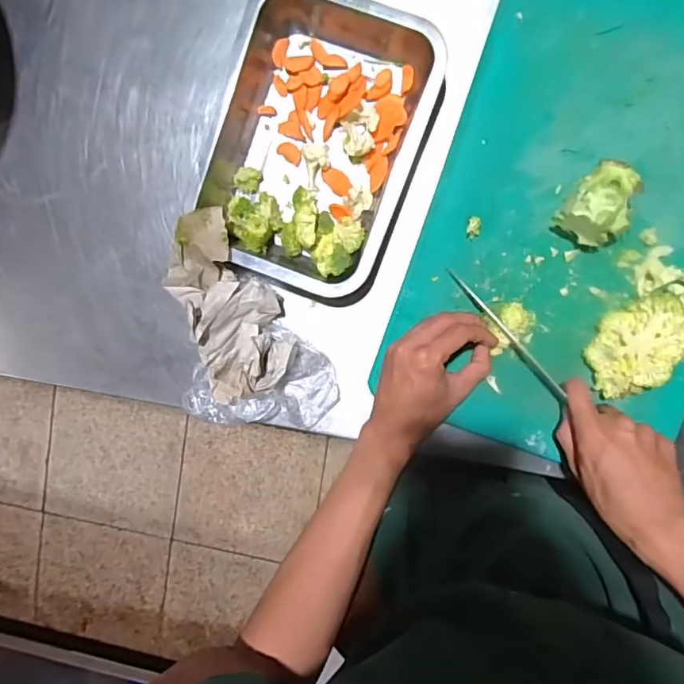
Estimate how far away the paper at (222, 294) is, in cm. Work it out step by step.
Edge pixels: (187, 212), (264, 390)
Physical size ≈ 19.7 cm
Apparent size = √((264 − 187)² + (390 − 212)²) = 194 px
Focal length ≈ 520 px
Depth = focal length × physical size / apparent size = 520 × 19.7 / 194 = 52.8 cm
